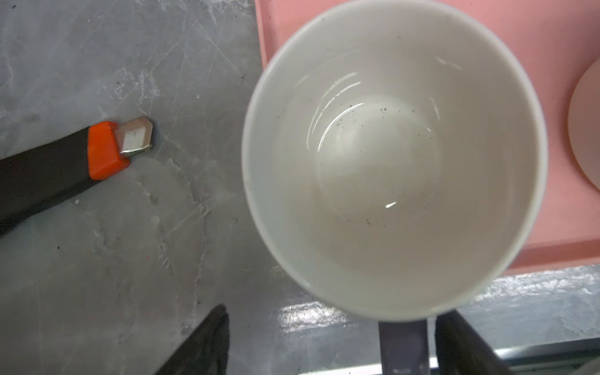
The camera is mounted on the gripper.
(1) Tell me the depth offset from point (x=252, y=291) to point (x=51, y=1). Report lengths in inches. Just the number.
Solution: 1.2
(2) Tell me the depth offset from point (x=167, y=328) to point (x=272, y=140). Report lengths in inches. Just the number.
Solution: -3.8
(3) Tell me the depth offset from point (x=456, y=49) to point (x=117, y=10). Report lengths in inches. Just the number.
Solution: 4.8
